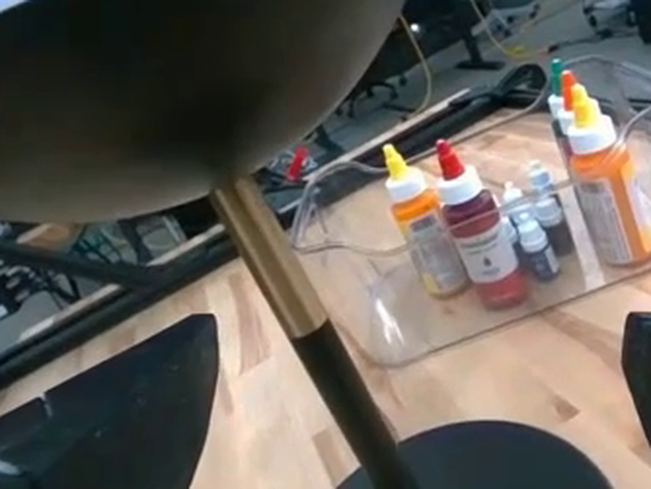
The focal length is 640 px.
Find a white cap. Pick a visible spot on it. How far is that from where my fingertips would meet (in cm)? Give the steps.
Where the fingertips would meet: pixel (439, 346), depth: about 10.9 cm
White cap: pixel (589, 139), depth: about 38.8 cm
Forward = object depth - fingertip depth = 38.8 - 10.9 = 27.9 cm
Right of the fingertips: about 11.9 cm
Down from the fingertips: about -7.9 cm
Distance = sqrt(forward^2 + right^2 + down^2) = sqrt(27.9^2 + 11.9^2 + (-7.9)^2) = 31.3 cm
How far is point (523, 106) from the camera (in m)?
0.81
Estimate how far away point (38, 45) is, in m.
0.10
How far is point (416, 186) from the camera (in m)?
0.45
